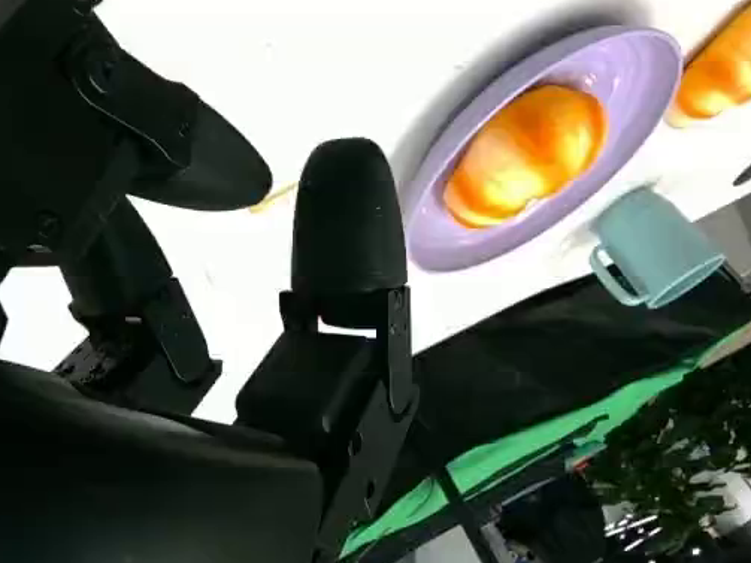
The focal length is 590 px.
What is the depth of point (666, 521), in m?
3.771
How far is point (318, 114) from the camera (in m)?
0.269
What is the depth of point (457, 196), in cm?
35.8
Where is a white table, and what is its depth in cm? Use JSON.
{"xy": [350, 54], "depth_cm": 24.8}
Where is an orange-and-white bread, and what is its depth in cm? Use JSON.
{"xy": [524, 154], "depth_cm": 31.7}
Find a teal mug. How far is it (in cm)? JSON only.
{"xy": [657, 256], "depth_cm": 52.9}
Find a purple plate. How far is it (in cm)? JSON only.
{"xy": [632, 69], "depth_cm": 34.9}
